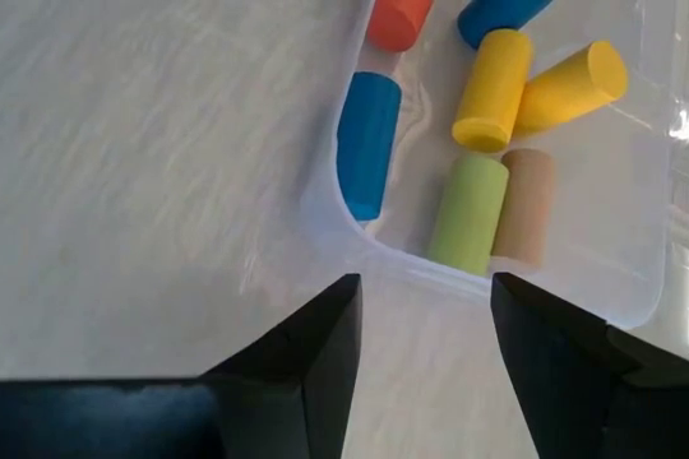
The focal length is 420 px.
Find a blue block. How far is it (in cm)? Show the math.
Location: (366, 131)
Endpoints: (338, 142), (391, 151)
Size in pixels = √((391 - 338)² + (151 - 142)²) = 54 px
Physical size ≈ 2.3 cm
Depth = focal length · physical size / size in pixels = 420 · 2.3 / 54 = 17.9 cm
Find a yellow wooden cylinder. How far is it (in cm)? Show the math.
Location: (491, 97)
Endpoints: (469, 82), (521, 99)
Size in pixels = √((521 - 469)² + (99 - 82)²) = 55 px
Physical size ≈ 2.8 cm
Depth = focal length · physical size / size in pixels = 420 · 2.8 / 55 = 21.4 cm
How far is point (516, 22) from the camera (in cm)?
22.0
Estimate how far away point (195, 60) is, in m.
0.185
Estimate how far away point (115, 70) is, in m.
0.171
